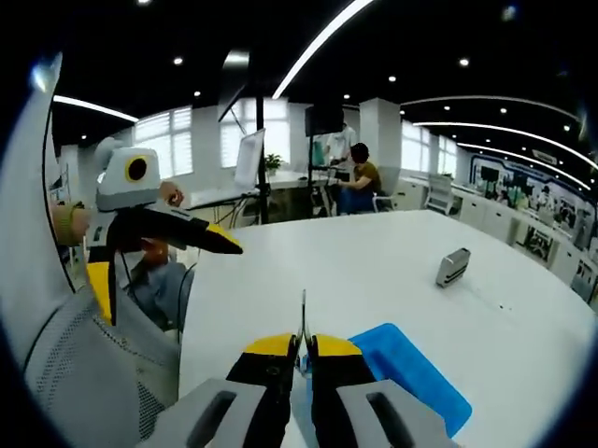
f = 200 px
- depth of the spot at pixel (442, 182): 210.3 cm
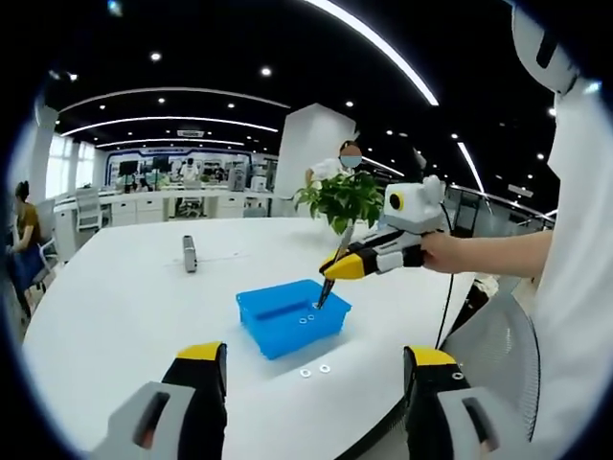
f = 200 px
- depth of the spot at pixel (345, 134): 299.3 cm
